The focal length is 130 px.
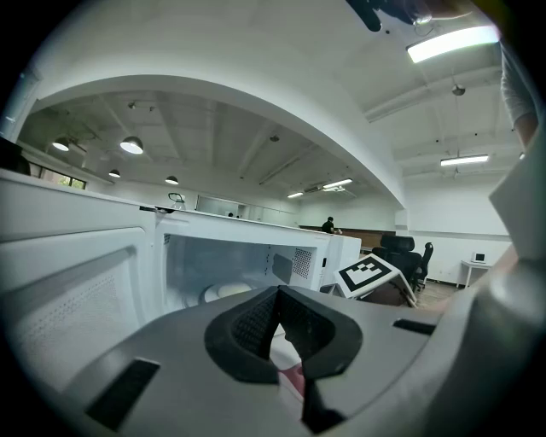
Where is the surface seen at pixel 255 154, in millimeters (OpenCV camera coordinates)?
(-616, -2072, 3763)

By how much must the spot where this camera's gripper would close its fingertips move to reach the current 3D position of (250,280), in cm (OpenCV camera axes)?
(-9.6, 15.8, 31.8)

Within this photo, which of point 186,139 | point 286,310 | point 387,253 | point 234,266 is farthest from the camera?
point 186,139

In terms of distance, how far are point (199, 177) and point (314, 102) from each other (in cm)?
480.3

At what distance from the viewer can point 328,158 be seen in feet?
10.701

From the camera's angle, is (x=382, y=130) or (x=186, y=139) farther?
(x=186, y=139)

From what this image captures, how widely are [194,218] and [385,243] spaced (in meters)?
1.522

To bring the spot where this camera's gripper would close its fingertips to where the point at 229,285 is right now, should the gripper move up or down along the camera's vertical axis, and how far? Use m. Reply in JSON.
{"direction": "down", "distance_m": 0.110}

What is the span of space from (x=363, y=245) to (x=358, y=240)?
484.8cm

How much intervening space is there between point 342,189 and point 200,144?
197.65 inches

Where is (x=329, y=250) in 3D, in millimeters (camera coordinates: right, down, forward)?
(126, 69, 282)

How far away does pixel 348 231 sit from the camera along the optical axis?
4.575m

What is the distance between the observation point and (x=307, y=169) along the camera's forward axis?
13.229 ft

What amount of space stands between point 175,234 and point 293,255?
10.83 inches

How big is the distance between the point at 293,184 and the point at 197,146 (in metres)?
3.910

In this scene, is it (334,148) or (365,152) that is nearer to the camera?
(334,148)

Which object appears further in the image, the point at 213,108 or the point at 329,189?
the point at 329,189

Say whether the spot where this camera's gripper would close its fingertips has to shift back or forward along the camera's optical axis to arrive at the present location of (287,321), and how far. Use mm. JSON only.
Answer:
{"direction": "back", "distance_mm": 22}

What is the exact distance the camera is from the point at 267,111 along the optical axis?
1050 millimetres

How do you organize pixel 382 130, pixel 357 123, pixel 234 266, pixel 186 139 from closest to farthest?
pixel 234 266
pixel 357 123
pixel 382 130
pixel 186 139

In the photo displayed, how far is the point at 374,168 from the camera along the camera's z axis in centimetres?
182.8

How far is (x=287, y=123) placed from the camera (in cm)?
118.1

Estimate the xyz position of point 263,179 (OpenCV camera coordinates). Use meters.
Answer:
(-0.497, -1.715, 5.206)

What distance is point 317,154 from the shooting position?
320.5 centimetres

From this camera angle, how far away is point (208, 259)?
1.277 feet

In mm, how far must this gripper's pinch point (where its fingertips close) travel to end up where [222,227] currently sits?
110

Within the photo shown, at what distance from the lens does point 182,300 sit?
0.737ft
